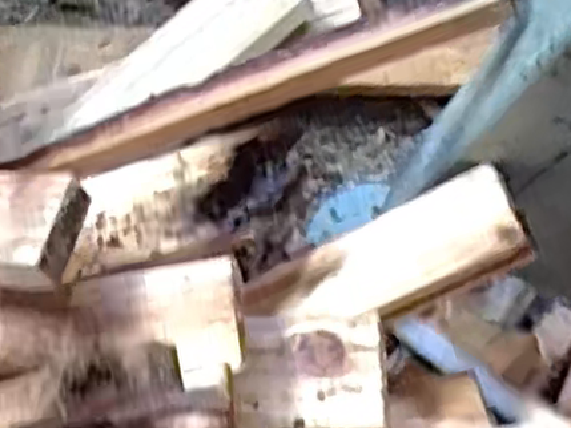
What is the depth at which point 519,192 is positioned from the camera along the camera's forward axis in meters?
0.48

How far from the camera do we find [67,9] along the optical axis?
72.9 centimetres

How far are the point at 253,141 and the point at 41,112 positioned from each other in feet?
0.51

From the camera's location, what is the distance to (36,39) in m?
0.70

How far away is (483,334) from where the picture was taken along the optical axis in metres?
0.59

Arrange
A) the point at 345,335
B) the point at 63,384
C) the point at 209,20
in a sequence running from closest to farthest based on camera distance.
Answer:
the point at 63,384, the point at 345,335, the point at 209,20

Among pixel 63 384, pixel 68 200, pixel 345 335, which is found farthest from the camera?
pixel 345 335

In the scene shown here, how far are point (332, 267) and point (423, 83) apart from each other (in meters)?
0.31

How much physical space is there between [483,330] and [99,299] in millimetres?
266

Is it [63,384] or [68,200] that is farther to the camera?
[68,200]

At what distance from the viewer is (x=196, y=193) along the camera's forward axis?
0.45 m

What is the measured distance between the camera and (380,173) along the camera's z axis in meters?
0.73

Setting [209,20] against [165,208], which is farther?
[209,20]

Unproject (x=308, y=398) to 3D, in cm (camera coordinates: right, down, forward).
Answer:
(0.9, 8.0, 42.8)

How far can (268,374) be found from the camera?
0.43 meters

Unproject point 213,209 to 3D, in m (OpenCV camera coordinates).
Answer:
(-0.034, -0.002, 0.452)

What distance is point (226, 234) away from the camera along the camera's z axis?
17.56 inches

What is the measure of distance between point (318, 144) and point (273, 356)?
32.4 centimetres

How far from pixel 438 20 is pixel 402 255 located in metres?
0.11

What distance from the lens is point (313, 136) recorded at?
2.420 ft

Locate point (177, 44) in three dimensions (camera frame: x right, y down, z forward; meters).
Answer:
(-0.060, -0.094, 0.524)

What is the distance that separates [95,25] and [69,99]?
197 millimetres

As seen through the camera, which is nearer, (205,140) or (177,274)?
(177,274)
